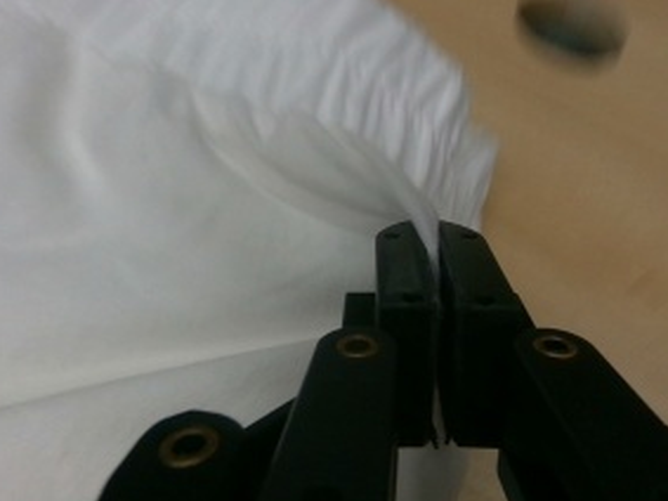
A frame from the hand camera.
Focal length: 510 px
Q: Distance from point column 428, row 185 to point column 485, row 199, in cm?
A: about 2.2cm
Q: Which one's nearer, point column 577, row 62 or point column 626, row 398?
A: point column 626, row 398
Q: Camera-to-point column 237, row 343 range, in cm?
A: about 12.6cm
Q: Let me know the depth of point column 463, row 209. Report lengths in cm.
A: about 15.9cm
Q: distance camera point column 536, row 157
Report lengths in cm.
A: about 17.6cm
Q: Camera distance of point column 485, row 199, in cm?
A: about 16.6cm
